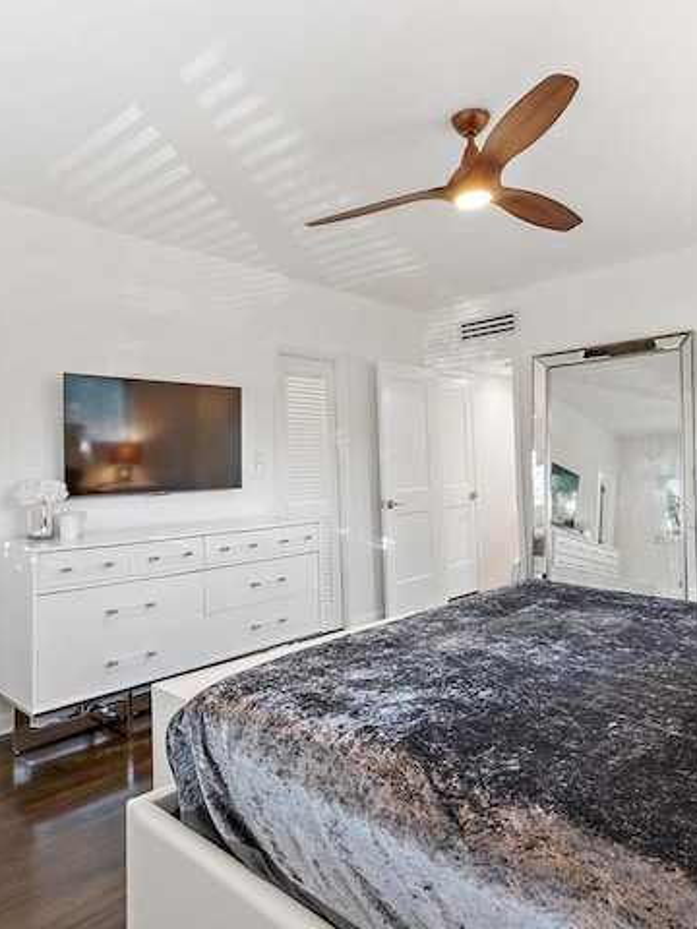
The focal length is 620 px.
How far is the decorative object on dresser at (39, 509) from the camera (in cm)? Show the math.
Opposite edges: (39, 478), (39, 540)
Actual size ≈ 29.3 cm
Size in pixels = 540 - 478 = 62 px
Distance = focal length · actual size / size in pixels = 620 · 29.3 / 62 = 293.0 cm
